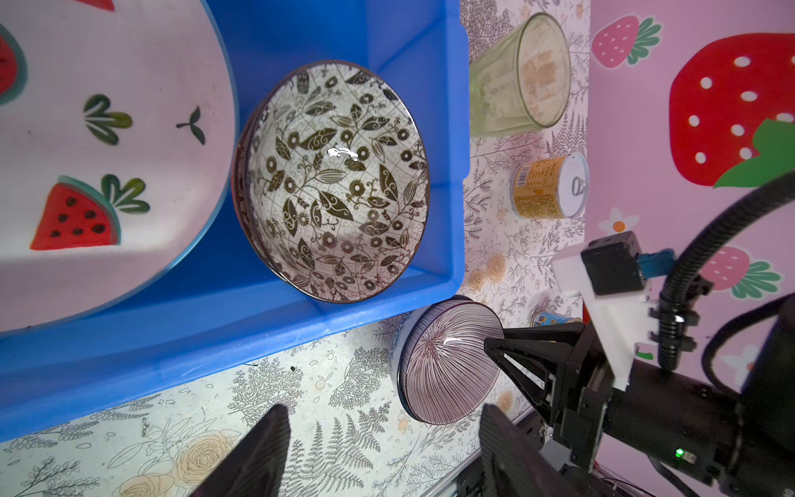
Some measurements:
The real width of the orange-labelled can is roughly 95 mm.
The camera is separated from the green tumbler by 222 mm.
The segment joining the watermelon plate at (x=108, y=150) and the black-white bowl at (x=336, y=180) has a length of 120 mm.
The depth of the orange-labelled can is 335 mm.
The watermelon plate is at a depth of 143 mm.
